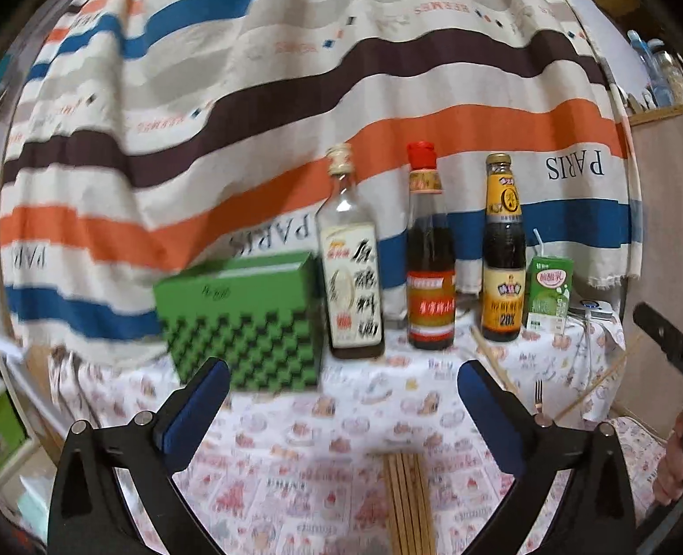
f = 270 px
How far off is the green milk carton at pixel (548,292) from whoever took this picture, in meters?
The green milk carton at pixel (548,292) is at a depth of 0.302 m.
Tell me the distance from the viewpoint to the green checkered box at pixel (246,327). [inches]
Relative to the camera, the green checkered box at pixel (246,327) sits at a depth of 10.0 in.
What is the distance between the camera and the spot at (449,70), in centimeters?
The spot at (449,70) lies at roughly 25.8 cm from the camera.
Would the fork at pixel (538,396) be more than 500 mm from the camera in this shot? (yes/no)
No
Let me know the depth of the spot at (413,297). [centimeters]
Looking through the camera, the spot at (413,297) is about 32.3 cm away.
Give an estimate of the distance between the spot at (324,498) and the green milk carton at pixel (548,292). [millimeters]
The actual distance between the spot at (324,498) and the green milk carton at pixel (548,292) is close to 405 mm.
